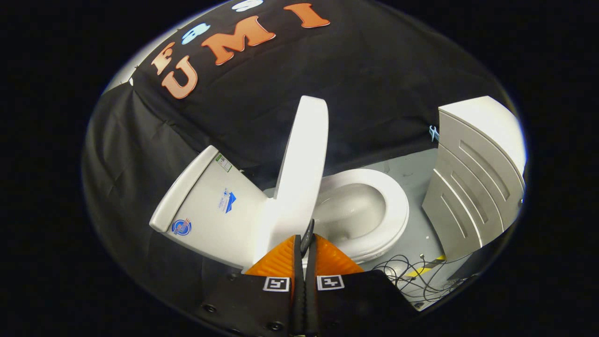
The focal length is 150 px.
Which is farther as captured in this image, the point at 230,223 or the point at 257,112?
the point at 257,112

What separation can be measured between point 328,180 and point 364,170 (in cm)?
15.1

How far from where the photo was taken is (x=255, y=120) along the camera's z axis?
981 millimetres

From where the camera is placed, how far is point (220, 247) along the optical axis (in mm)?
338

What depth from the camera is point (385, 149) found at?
3.896 feet

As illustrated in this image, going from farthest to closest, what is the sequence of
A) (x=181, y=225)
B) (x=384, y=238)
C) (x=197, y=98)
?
(x=197, y=98)
(x=384, y=238)
(x=181, y=225)

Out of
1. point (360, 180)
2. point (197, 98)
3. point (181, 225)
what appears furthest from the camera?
point (197, 98)

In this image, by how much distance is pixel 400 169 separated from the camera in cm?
103.8

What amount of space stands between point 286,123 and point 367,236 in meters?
0.94

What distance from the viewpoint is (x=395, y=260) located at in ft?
1.84

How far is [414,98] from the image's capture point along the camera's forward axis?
782 millimetres

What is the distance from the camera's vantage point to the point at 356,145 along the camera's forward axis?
1176 millimetres

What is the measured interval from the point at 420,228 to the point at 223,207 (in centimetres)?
100.2

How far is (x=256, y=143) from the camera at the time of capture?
115.5 centimetres

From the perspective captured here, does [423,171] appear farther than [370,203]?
Yes

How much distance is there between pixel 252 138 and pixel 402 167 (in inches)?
48.63

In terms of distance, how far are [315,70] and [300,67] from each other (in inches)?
3.60

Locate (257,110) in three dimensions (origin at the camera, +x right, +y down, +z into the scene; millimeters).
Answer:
(-319, -474, 922)

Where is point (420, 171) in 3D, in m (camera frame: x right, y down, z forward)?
(0.921, 0.000, 0.919)

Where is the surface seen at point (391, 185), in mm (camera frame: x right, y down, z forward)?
(283, 52, 427)

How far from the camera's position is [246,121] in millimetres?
983

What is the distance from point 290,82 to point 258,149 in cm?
66.9

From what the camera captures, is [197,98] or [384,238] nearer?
[384,238]
